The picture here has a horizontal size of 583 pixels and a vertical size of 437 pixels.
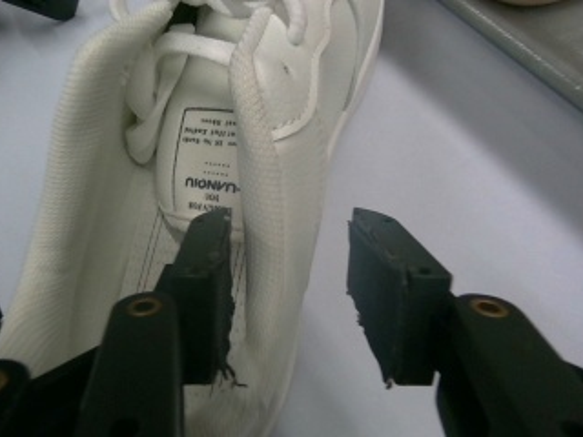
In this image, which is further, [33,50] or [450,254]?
[33,50]

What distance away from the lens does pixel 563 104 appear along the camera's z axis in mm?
197

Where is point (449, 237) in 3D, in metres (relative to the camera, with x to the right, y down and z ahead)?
(0.068, 0.008, 0.179)

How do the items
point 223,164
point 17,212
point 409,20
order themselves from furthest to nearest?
1. point 409,20
2. point 17,212
3. point 223,164

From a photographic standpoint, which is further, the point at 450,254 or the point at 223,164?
the point at 450,254

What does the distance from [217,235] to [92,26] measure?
219mm

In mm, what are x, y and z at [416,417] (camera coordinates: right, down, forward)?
(48, 77, 157)

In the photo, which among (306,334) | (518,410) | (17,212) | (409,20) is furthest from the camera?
(409,20)

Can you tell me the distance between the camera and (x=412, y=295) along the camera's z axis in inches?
2.92

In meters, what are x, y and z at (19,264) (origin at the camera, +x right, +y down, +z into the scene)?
(-0.137, 0.023, 0.186)

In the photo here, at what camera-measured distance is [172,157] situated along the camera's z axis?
14.6cm

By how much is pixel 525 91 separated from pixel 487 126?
0.089 ft

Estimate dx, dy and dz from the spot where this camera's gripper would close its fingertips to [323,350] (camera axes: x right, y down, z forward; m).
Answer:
(0.014, 0.049, 0.054)

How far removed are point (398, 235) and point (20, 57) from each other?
260 millimetres

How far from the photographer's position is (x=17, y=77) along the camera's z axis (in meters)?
0.226

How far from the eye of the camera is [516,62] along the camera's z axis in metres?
0.207

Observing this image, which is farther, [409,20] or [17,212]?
[409,20]

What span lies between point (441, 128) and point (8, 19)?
0.903 feet

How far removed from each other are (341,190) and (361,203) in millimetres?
11

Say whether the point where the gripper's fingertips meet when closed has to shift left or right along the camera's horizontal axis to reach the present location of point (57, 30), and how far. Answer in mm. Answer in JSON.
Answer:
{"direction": "left", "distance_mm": 146}

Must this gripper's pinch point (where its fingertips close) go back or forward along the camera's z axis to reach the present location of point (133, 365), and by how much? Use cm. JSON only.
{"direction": "back", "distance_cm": 5.8}

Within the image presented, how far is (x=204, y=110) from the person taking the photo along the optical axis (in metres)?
0.145

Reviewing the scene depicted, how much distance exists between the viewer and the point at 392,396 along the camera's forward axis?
0.160 meters

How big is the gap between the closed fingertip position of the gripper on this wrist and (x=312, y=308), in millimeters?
69

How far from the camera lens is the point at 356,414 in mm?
158

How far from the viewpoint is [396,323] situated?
0.252 feet

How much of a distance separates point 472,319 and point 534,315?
0.121 m
